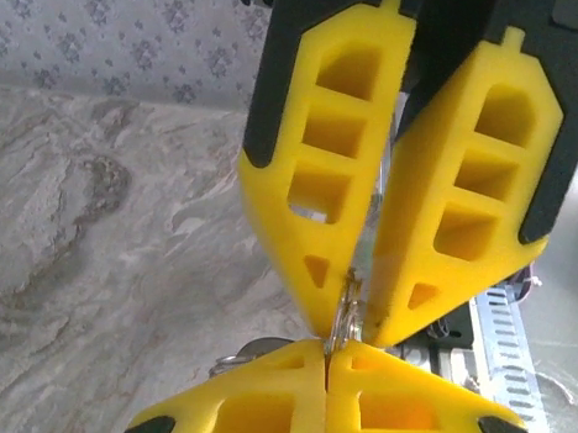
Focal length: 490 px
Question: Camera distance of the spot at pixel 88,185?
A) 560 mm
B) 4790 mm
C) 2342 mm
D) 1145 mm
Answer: A

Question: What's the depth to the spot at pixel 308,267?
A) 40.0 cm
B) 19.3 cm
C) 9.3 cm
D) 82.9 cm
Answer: C

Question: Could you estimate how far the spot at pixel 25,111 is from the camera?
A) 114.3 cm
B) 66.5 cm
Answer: B

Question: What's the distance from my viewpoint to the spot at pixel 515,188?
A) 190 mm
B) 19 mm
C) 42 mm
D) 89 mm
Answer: D

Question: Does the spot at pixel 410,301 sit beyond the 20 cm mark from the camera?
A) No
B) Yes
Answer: A

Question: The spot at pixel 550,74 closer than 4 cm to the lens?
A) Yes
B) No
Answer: B

